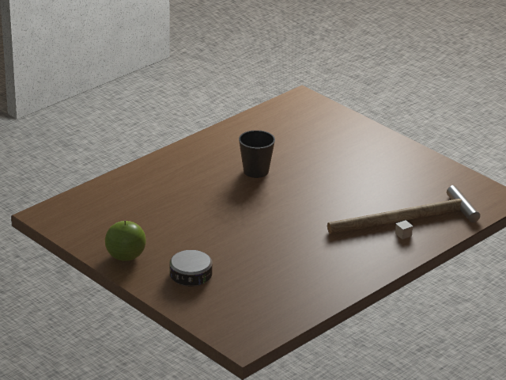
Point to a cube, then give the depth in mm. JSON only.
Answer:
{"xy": [404, 229], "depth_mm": 3443}

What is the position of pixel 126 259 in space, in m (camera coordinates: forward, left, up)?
(3.341, 0.252, -0.138)

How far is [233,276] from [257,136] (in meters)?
0.45

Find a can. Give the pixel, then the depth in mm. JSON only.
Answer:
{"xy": [190, 267], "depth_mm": 3288}

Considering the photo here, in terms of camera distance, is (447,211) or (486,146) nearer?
(447,211)

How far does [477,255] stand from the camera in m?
4.60

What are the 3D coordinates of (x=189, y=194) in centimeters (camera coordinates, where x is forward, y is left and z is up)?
(358.6, 13.7, -0.9)

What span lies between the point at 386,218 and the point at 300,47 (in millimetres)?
2236

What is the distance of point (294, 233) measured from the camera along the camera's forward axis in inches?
136.34

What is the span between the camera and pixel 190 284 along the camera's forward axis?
3.29m

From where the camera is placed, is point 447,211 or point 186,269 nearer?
point 186,269

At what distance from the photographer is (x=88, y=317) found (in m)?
4.32

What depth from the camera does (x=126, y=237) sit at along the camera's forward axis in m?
3.32

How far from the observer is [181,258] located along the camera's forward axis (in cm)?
331.5

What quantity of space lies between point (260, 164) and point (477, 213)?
0.48 m

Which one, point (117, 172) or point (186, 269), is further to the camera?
point (117, 172)

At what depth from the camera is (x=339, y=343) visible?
13.929 ft

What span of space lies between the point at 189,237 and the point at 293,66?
7.125ft

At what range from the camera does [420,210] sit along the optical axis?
11.510ft
